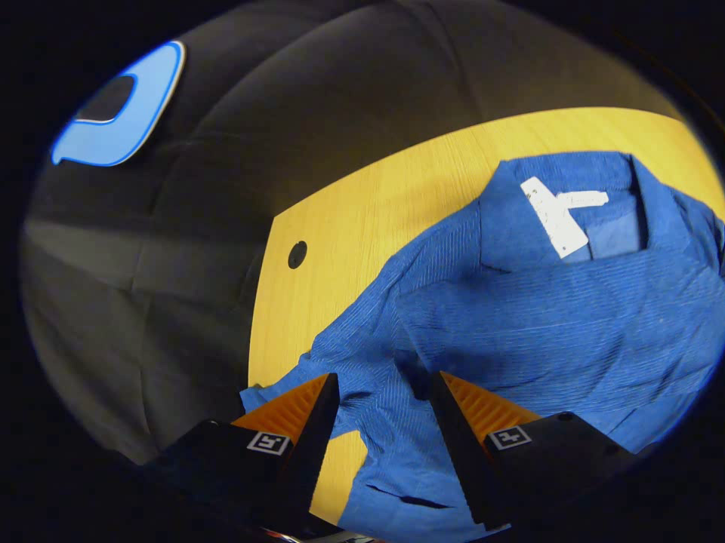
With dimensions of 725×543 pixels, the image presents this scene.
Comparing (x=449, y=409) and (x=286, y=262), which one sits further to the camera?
(x=286, y=262)

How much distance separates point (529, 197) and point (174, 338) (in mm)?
834

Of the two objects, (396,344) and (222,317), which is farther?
(222,317)

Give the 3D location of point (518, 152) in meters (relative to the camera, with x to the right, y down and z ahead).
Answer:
(0.179, -0.160, 0.207)

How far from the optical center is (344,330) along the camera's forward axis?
27.1 centimetres

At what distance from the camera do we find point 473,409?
0.287 feet

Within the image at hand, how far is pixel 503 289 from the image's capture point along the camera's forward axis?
17.6 cm

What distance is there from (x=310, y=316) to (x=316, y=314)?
1.6 centimetres

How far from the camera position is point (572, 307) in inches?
5.20

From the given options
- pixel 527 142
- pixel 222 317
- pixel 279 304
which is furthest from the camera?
pixel 222 317

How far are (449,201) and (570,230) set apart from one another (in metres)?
0.14

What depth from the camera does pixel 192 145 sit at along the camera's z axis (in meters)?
0.23

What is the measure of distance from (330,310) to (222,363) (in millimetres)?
632

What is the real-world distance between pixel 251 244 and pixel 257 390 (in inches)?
16.28

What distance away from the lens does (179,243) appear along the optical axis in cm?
47.3

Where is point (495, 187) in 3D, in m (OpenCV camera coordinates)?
(0.134, -0.098, 0.205)

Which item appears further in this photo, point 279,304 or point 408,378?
point 279,304

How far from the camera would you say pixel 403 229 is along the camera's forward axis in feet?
0.93

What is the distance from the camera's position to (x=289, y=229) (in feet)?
1.52

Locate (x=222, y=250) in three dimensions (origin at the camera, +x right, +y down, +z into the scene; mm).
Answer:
(-378, -68, 573)

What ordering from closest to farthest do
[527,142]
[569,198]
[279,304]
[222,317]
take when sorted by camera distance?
[569,198] → [527,142] → [279,304] → [222,317]

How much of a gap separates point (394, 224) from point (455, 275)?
11.7 cm

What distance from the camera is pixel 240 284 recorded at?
0.64m
